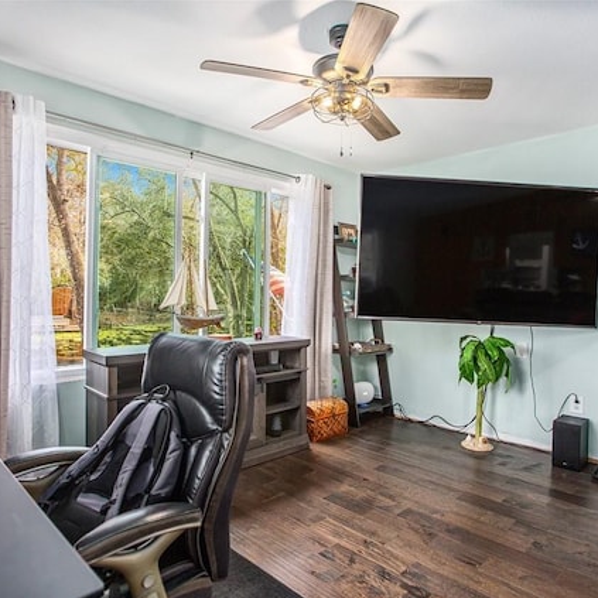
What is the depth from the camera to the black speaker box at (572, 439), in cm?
314.6
